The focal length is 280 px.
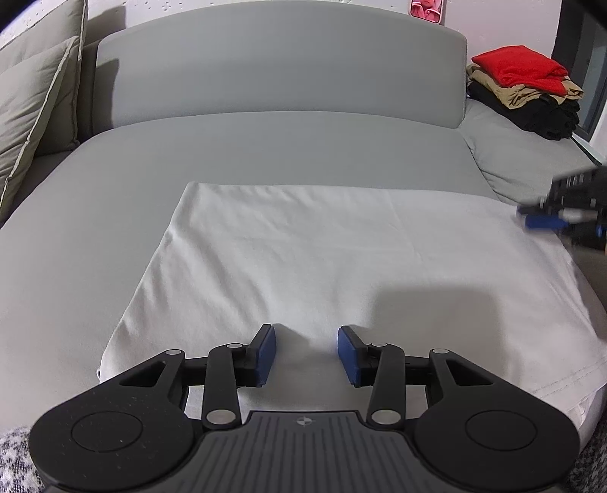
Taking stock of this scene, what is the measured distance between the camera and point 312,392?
153mm

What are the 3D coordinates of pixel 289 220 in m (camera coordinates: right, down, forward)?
(-0.014, -0.040, 0.254)

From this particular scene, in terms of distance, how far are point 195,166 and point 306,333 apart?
27.2cm

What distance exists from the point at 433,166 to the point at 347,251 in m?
0.236

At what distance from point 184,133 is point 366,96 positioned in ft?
1.167

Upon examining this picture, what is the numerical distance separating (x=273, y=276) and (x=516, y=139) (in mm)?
524

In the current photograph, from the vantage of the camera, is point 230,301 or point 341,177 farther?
point 341,177

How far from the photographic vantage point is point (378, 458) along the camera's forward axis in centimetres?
4.7

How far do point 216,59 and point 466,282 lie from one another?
596 mm

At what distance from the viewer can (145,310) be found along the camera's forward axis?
183mm

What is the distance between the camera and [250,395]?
150mm

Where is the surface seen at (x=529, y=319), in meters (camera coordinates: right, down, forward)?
(0.196, 0.048, 0.185)

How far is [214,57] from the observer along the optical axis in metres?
0.445

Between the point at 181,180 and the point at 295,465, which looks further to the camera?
the point at 181,180

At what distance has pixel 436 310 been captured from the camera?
0.193 meters

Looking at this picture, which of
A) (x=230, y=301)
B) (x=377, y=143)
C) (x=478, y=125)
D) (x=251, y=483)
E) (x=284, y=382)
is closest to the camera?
(x=251, y=483)

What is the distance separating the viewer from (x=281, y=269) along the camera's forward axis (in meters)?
0.214

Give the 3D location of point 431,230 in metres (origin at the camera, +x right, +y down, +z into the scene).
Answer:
(0.125, -0.034, 0.257)

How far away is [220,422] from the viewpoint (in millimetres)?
57

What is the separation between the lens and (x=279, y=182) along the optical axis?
0.998 ft

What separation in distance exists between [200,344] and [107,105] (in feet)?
2.249

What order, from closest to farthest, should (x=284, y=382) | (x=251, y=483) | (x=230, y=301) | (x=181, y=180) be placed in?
1. (x=251, y=483)
2. (x=284, y=382)
3. (x=230, y=301)
4. (x=181, y=180)

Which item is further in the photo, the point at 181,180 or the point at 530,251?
the point at 181,180
